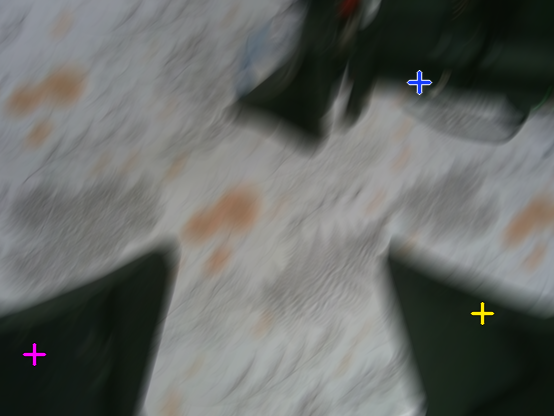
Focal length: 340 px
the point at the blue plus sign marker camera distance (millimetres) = 195
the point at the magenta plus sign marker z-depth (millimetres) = 67
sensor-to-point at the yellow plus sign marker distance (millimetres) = 75
